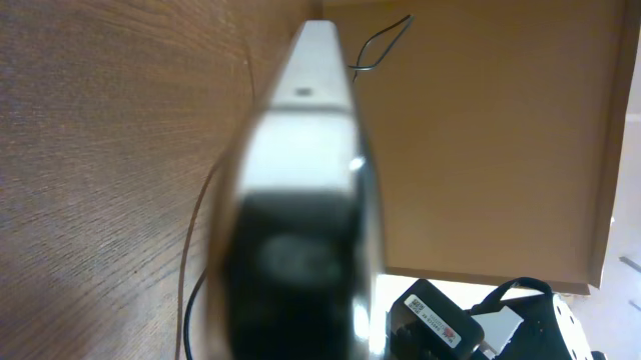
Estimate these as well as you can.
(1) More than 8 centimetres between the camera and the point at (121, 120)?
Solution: yes
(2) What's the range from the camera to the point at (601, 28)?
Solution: About 76.3 centimetres from the camera.
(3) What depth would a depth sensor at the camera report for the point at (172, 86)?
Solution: About 23.0 centimetres from the camera.
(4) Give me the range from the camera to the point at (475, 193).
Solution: It's roughly 91.5 centimetres from the lens.
